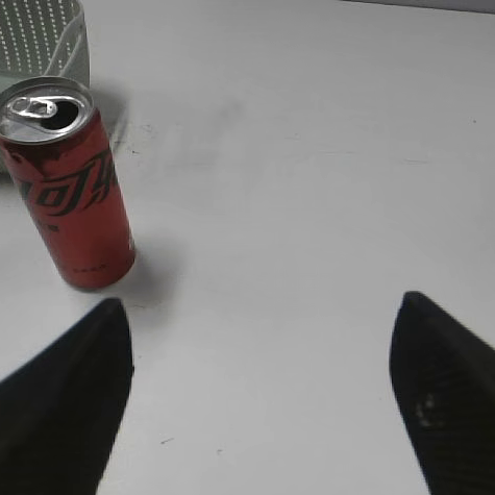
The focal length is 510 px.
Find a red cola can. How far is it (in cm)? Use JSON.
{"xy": [44, 120], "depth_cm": 26.5}
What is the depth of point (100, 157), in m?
0.286
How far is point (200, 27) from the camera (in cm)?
58.7
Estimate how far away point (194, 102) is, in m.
0.499
